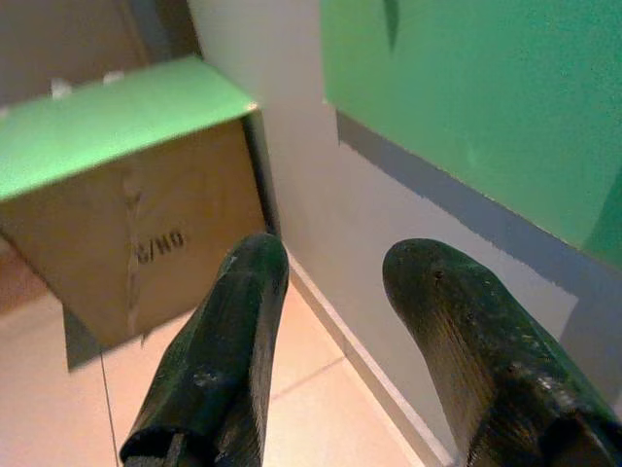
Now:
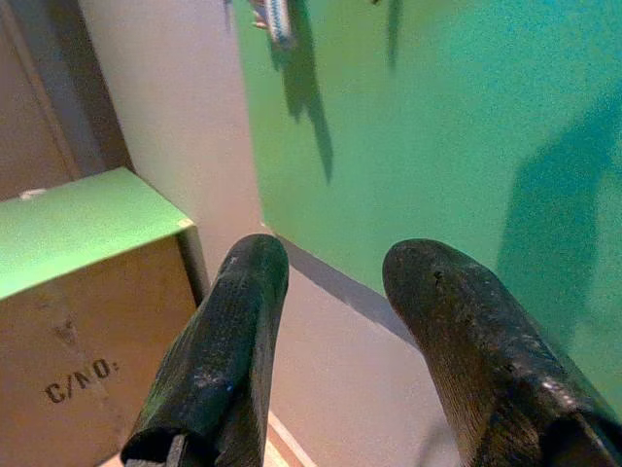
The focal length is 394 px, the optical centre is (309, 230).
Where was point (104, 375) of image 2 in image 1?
[179, 245]
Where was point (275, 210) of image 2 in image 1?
[337, 80]
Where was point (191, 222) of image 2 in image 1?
[256, 105]
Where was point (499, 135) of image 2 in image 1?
out of view
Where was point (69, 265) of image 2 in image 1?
[147, 140]
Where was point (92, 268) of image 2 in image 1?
[167, 145]
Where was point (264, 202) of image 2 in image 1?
[327, 73]
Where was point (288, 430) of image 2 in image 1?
[337, 305]
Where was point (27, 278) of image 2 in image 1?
[113, 150]
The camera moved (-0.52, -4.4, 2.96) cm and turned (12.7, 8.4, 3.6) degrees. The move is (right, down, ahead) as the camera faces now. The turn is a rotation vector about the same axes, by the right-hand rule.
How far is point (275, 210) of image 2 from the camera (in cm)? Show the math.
In image 1: (337, 80)
Lens distortion: small
Without the rotation = (337, 80) rotated by (-12.7, -8.4, -3.6) degrees = (273, 174)
Shift in y = 174 - 210 = -36 px
Pixels from centre = 174 - 230 = -56 px
Depth = (focal length · move down - pixels from centre · move ahead) / shift = (394 · (-4.4) - (-56) · 2.96) / (-36) = (-1733.6 - (-165.76)) / (-36) = -1567.84 / (-36) = 43.6 cm
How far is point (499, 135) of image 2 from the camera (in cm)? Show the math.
In image 1: out of view, so can't triangulate
Estimated depth ≈ 20.0 cm
